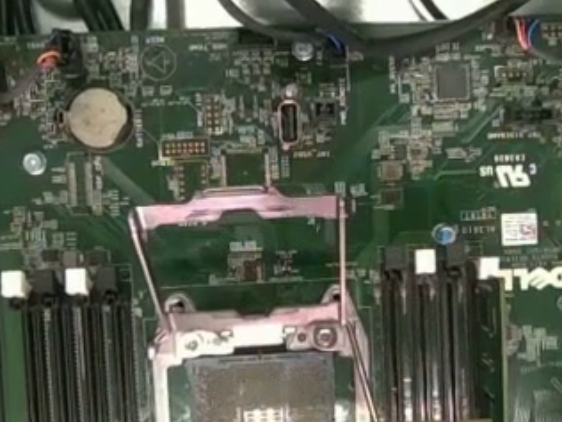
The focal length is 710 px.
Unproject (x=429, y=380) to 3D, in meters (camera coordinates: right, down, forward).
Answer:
(0.053, 0.061, 0.247)

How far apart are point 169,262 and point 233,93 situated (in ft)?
0.209

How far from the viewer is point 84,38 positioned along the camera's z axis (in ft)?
0.833

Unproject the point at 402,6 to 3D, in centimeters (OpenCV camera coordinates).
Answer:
(4.6, -7.6, 26.2)

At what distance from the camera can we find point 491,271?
22.9 cm

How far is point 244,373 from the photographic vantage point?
0.248 meters

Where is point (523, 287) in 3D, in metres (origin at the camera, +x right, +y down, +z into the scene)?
(0.088, 0.028, 0.248)

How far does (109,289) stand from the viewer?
0.794ft

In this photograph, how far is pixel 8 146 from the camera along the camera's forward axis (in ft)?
0.836

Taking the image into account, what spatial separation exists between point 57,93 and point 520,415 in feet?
0.661

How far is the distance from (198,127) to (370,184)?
6.4 centimetres

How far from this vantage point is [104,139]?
0.247 m

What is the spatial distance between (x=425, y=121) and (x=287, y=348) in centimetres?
9.4

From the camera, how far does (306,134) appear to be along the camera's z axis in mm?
251

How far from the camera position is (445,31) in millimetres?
240

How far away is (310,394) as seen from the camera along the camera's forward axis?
0.813 feet

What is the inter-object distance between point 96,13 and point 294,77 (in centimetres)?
7.7

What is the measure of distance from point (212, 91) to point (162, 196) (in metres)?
0.041
